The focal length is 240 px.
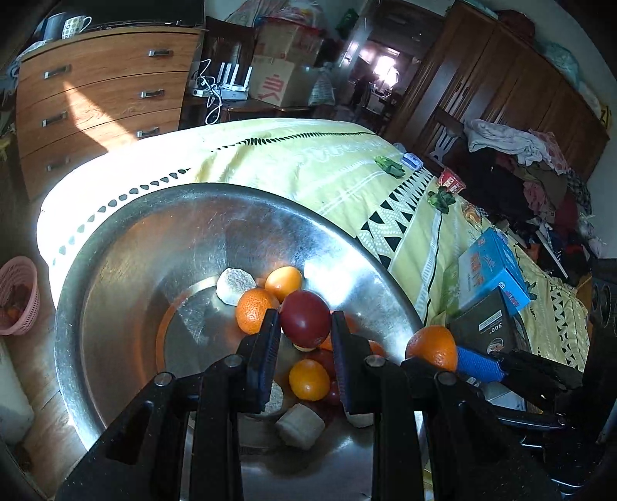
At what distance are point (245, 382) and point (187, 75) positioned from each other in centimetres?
115.0

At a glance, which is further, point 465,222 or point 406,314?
point 465,222

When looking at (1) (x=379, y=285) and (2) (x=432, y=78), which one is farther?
(2) (x=432, y=78)

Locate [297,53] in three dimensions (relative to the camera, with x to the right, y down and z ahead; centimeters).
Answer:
(-7.3, -133.1, 112.7)

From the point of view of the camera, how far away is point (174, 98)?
73.1 centimetres

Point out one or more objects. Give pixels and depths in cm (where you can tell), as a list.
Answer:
- pink basket (17, 293)
- steel bowl (116, 270): 11.5 cm
- wooden dresser (96, 96)
- dark red fruit (305, 318): 10.7 cm

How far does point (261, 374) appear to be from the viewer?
7.1 centimetres

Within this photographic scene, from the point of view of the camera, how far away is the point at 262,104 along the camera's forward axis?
1.232m

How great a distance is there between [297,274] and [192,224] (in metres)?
0.116

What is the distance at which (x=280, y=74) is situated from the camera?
3.793 feet

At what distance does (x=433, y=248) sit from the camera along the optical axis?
48.7 centimetres

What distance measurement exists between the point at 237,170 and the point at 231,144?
9.0cm

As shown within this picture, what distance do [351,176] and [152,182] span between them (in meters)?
0.446

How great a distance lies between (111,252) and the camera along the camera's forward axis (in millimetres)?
111

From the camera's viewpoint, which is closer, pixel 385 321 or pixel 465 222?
pixel 385 321

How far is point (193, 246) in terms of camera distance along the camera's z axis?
7.79 inches

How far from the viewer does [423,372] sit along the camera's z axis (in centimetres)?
6.9

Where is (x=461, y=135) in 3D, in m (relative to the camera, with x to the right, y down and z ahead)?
(1.270, -1.006, 1.468)
